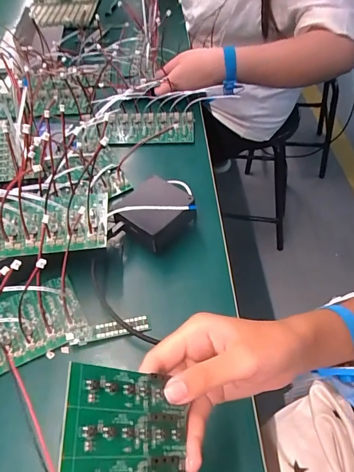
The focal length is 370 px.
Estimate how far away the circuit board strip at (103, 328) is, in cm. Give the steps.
Edges: (66, 339), (148, 321)
Physical size ≈ 8.8 cm
Size in the image = √((148 − 66)² + (339 − 321)²) = 84 px
Depth = focal length × physical size / size in the image = 370 × 8.8 / 84 = 38.8 cm
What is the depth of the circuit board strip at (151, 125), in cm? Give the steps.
Edges: (106, 128), (194, 128)
Physical size ≈ 14.7 cm
Size in the image = 194 − 106 = 88 px
Depth = focal length × physical size / size in the image = 370 × 14.7 / 88 = 61.8 cm
